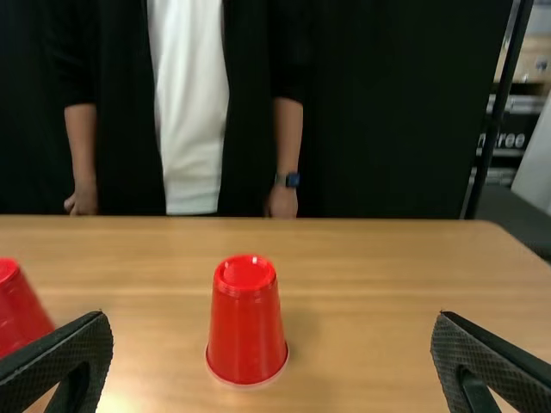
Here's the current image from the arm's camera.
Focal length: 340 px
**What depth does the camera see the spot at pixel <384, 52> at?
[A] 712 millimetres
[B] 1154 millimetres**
A

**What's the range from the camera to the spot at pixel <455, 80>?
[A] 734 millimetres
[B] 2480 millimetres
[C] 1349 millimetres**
A

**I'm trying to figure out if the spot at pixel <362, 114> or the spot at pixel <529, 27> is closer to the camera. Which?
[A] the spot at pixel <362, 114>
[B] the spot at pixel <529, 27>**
A

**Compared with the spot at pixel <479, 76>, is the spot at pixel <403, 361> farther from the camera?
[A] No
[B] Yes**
A

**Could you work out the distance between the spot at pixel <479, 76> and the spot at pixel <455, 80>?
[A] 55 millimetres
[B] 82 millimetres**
A

